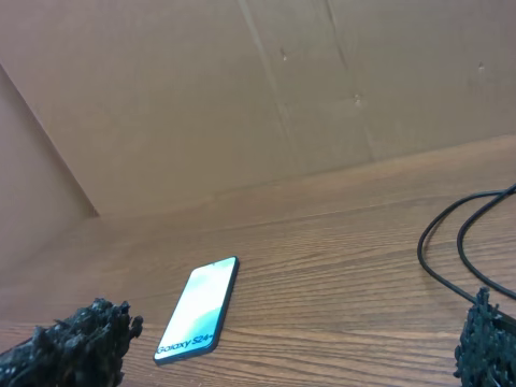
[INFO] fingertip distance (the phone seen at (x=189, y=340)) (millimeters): 336
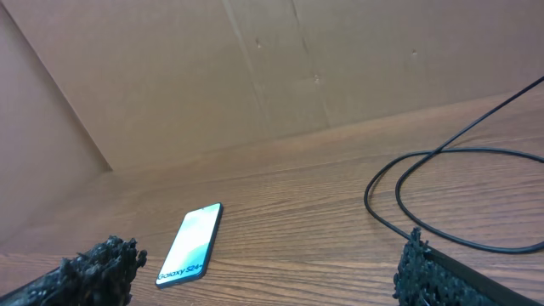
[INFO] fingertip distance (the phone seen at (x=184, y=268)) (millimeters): 338
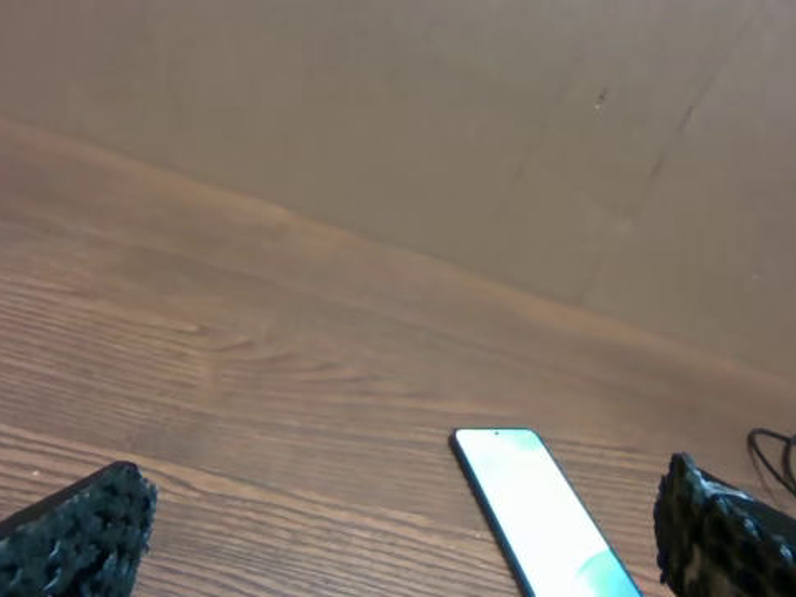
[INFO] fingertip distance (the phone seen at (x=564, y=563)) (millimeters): 267
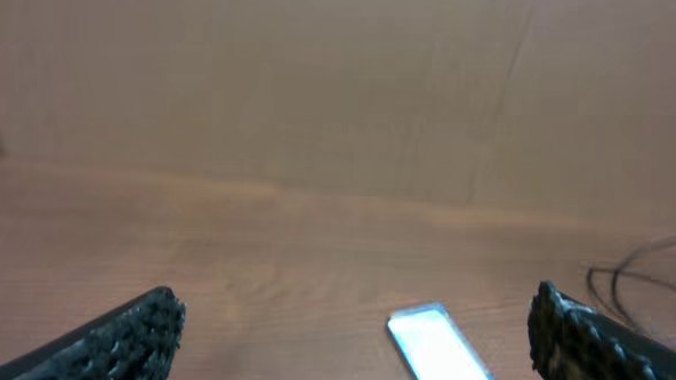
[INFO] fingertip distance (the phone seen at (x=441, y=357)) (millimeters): 354
